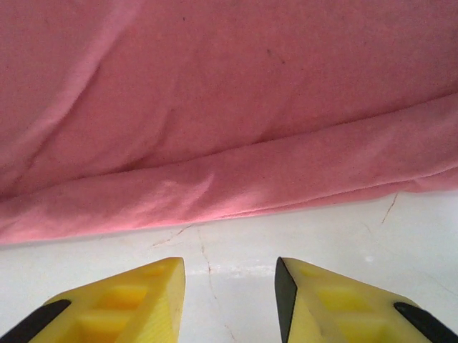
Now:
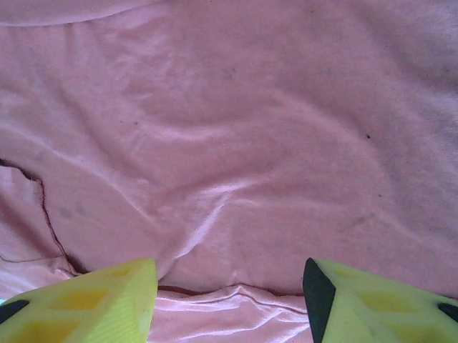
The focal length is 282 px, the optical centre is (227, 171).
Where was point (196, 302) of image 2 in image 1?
hidden
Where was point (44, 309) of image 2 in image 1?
on the gripper
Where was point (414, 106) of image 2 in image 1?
out of view
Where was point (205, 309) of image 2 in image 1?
hidden
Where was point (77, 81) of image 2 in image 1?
out of view
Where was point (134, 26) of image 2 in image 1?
out of view
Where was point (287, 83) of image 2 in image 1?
out of view
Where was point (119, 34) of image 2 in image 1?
out of view
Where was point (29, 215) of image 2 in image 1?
out of view
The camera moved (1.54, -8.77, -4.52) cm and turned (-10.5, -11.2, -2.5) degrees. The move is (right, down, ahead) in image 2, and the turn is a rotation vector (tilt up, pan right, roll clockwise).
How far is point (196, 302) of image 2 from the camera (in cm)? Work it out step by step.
Same point in image 1: hidden, so can't triangulate
Depth by eye ≈ 26.0 cm
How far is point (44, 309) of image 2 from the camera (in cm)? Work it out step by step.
Same point in image 1: it moves with the camera, so can't triangulate
Depth by eye ≈ 6.1 cm
